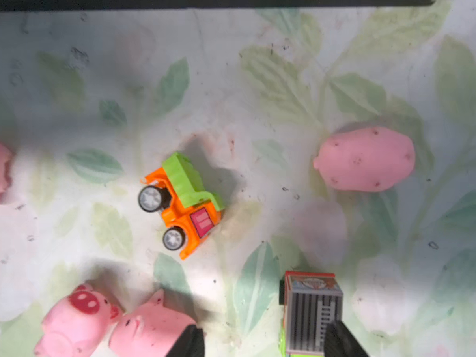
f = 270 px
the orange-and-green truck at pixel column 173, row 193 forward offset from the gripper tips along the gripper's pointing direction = 0.060 m
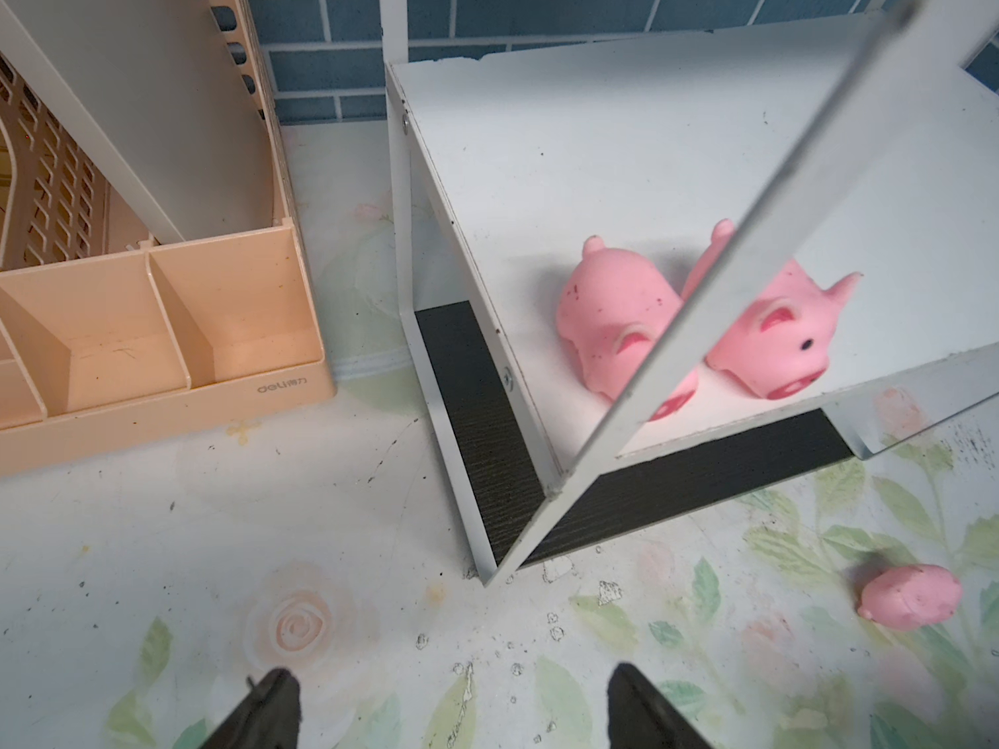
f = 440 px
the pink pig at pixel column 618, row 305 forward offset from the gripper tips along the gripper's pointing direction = 0.054 m
